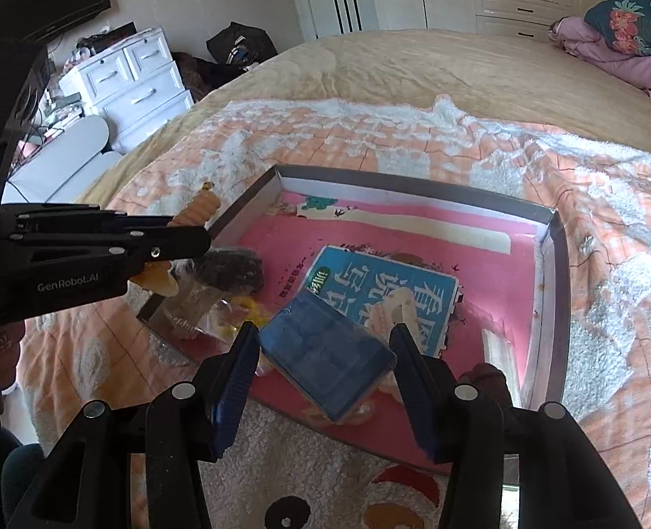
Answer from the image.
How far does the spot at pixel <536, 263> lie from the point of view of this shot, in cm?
The range from the camera to the spot at pixel <536, 263> is 23.3 centimeters.

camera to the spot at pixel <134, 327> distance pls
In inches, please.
In camera coordinates, the spot at pixel <134, 327> has a depth of 10.5 inches.

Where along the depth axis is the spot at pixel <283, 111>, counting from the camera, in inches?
In this image, the depth of the spot at pixel <283, 111> is roughly 22.1 inches.

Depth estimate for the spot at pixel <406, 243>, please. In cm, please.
Looking through the camera, the spot at pixel <406, 243> is about 27.6 centimeters away.

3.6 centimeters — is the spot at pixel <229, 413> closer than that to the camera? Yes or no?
No.

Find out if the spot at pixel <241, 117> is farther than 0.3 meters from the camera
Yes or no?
Yes.

